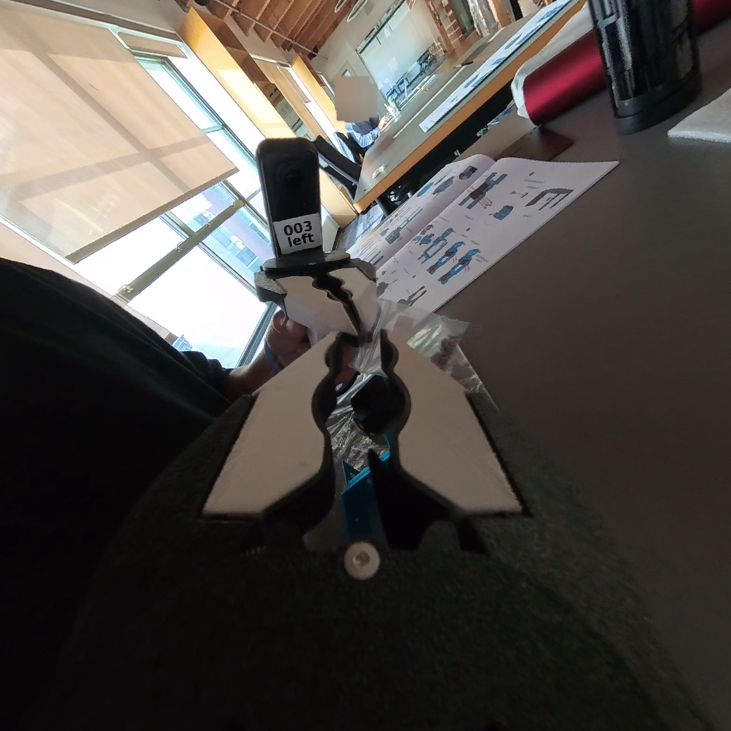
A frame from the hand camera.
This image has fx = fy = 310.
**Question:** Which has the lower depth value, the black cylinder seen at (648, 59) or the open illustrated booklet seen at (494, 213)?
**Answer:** The black cylinder is nearer the lens.

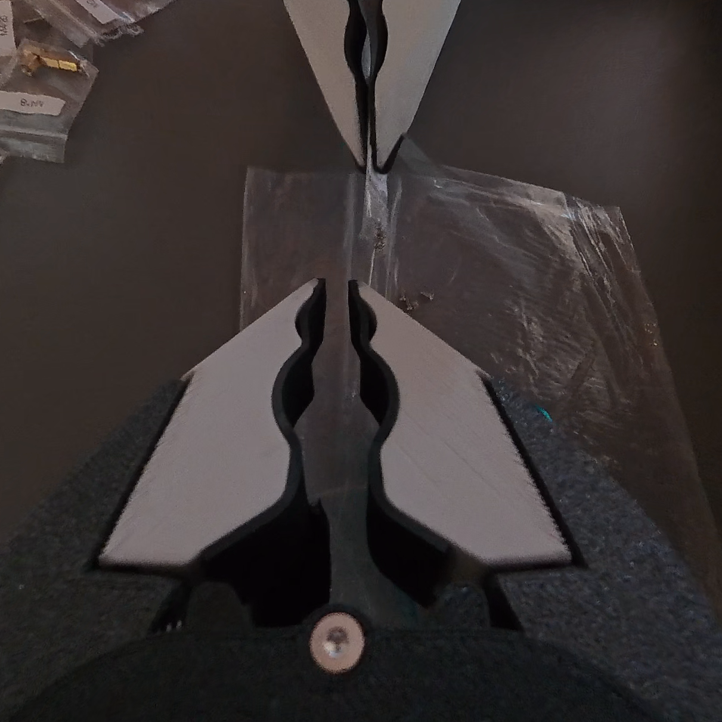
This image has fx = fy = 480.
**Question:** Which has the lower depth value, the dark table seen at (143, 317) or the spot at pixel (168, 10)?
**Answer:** The dark table seen at (143, 317) is nearer the lens.

